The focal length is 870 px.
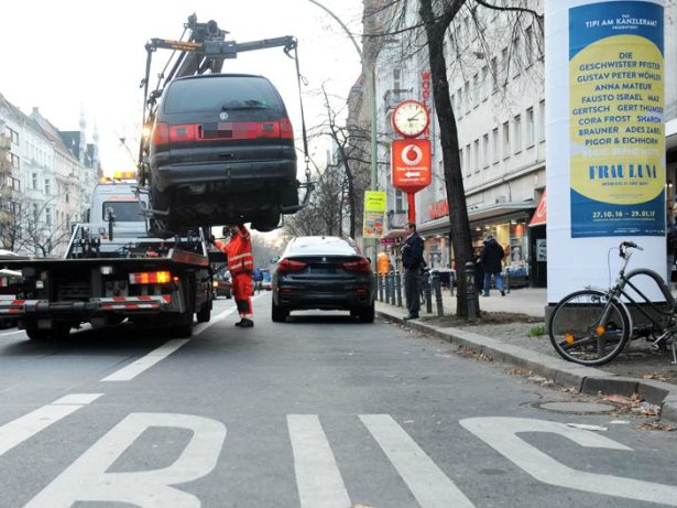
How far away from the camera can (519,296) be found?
24.9 m

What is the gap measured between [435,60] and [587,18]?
493cm

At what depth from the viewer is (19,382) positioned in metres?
7.65

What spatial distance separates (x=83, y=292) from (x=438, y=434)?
6.41 meters

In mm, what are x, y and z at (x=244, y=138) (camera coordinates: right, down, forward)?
(-1127, -1392, 10385)

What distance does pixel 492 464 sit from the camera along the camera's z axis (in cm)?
462

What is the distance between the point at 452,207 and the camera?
574 inches

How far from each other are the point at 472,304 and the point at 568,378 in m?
6.07

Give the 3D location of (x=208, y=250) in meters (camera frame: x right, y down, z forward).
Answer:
(-2.11, -0.05, 14.00)

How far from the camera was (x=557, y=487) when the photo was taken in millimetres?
4176

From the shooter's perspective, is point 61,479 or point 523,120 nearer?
point 61,479

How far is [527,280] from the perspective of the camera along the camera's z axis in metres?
34.2

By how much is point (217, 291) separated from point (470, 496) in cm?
3300

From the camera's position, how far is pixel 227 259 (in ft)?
45.8

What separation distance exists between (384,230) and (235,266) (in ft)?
42.0

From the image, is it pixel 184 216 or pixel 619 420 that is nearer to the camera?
pixel 619 420

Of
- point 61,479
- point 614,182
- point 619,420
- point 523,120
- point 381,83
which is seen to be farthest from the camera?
point 381,83

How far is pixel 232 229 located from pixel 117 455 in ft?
32.9

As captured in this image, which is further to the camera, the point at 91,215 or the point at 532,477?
the point at 91,215

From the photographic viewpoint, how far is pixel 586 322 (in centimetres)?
837

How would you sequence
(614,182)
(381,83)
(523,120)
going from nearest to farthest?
1. (614,182)
2. (523,120)
3. (381,83)

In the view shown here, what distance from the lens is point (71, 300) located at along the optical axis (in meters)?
10.5

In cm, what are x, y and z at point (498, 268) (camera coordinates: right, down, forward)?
(478, 43, 2627)
